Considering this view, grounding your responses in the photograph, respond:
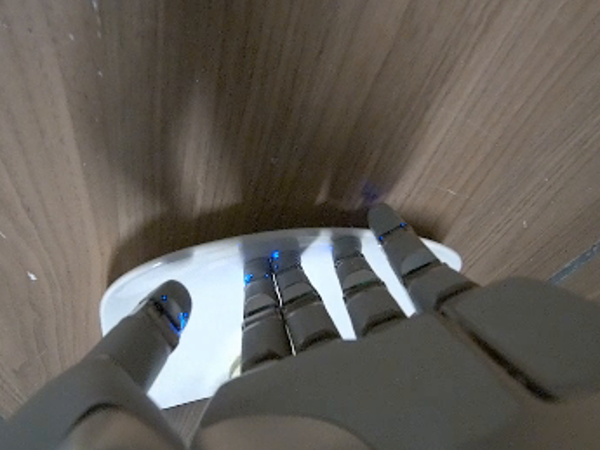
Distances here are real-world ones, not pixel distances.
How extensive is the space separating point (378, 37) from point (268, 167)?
5.6cm

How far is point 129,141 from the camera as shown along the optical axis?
0.130 metres

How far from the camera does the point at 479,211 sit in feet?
0.664

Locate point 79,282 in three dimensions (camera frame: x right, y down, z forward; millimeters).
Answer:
(-106, 25, 175)

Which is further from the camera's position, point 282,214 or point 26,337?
point 26,337

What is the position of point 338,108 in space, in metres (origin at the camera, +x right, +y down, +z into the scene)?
(0.013, -0.038, 0.141)

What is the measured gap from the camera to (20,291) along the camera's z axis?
0.170 meters

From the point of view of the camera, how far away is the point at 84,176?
0.445 ft

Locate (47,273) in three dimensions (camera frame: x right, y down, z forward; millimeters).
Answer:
(-116, 20, 166)

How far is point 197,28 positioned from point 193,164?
46 millimetres

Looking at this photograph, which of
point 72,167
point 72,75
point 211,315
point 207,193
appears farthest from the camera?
point 211,315

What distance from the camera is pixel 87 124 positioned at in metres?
0.122

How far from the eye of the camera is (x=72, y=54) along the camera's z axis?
0.350ft

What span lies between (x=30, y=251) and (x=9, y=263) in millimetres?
12

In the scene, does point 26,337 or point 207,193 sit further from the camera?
point 26,337

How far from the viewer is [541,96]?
0.159 m

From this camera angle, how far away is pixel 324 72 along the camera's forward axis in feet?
0.428

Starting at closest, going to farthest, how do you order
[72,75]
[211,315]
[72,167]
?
[72,75]
[72,167]
[211,315]

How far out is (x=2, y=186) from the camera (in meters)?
0.131

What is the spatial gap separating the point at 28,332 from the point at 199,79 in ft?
0.543

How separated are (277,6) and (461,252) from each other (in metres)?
0.167

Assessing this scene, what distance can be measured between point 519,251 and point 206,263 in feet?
0.598

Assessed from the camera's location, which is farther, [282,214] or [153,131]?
[282,214]
